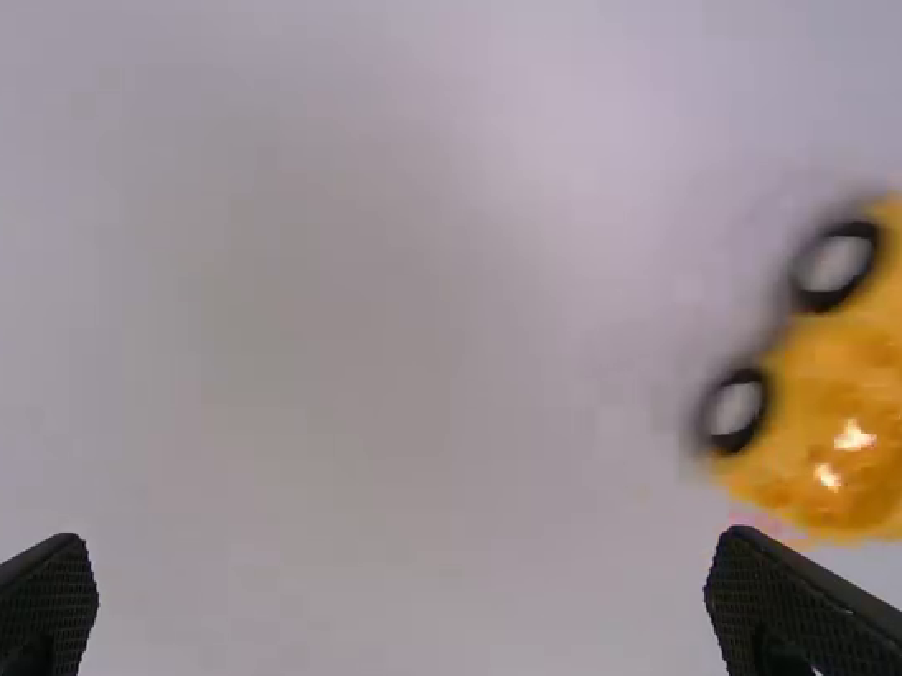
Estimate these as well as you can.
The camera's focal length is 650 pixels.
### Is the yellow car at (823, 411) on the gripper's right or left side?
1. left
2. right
2.

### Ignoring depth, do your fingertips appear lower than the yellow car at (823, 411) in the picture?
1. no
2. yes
2.

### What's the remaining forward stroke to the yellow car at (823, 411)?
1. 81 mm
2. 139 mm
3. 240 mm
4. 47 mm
1.

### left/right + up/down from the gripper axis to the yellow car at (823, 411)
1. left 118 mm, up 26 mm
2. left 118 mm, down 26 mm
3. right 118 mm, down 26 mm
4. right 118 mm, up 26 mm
3.

